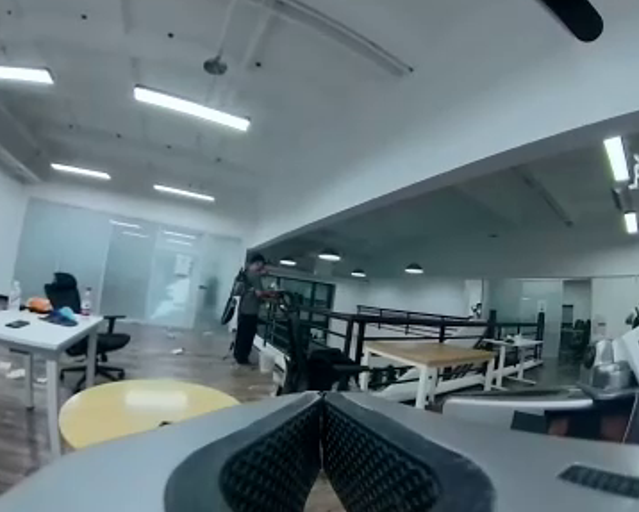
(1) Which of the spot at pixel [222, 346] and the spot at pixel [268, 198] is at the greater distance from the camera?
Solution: The spot at pixel [268, 198]
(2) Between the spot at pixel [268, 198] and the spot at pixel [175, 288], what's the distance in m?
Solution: About 3.03 meters
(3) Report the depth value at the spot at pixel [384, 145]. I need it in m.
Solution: About 2.55 meters
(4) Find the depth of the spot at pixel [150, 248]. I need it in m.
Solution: About 5.63 meters
